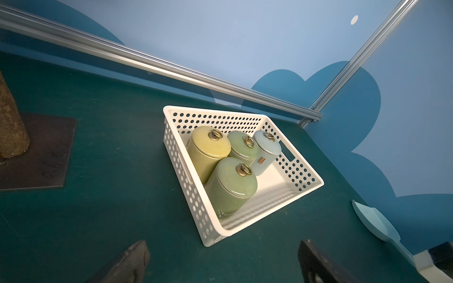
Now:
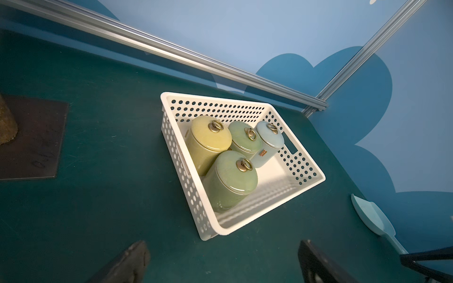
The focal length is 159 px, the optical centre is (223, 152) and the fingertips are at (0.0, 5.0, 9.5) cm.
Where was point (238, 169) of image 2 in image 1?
[238, 174]
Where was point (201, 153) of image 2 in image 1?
[202, 161]
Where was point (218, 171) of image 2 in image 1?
[219, 176]
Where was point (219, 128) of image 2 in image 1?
[218, 136]
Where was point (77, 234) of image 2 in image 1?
[82, 240]
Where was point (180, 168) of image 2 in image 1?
[182, 176]
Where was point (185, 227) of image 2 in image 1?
[188, 234]
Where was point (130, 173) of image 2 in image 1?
[134, 182]
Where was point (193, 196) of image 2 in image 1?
[195, 202]
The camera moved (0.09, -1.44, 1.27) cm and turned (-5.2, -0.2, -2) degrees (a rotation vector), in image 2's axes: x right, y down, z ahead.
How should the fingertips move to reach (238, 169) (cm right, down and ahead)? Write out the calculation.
In image 1: (238, 174)
Lens distortion: small
With the camera's turn undone = (238, 174) rotated by (5.2, 0.2, 2) degrees = (238, 160)
Disparity in y = 160 − 169 = -9 px, too small to triangulate
Depth ≈ 24.3 cm
Right of the camera = (x − centre x) × depth ÷ focal length = (238 − 223) × 24.3 ÷ 159 = 2.3 cm
Down from the camera = (y − centre y) × depth ÷ focal length = (169 − 152) × 24.3 ÷ 159 = 2.6 cm
Offset = (right, down, depth) − fingertips = (2.3, 2.6, 24.3) − (0.0, 5.0, 9.5) = (2.3, -2.4, 14.8) cm
Between the fingers? no
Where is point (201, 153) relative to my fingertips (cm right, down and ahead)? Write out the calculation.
In image 1: (202, 161)
Lens distortion: small
With the camera's turn undone = (202, 161) rotated by (5.2, 0.2, 2) degrees = (203, 146)
Disparity in y = 146 − 153 = -7 px, too small to triangulate
Depth ≈ 26.6 cm
Right of the camera = (x − centre x) × depth ÷ focal length = (201 − 223) × 26.6 ÷ 159 = -3.7 cm
Down from the camera = (y − centre y) × depth ÷ focal length = (153 − 152) × 26.6 ÷ 159 = 0.2 cm
Offset = (right, down, depth) − fingertips = (-3.7, 0.2, 26.6) − (0.0, 5.0, 9.5) = (-3.7, -4.8, 17.1) cm
Between the fingers? no
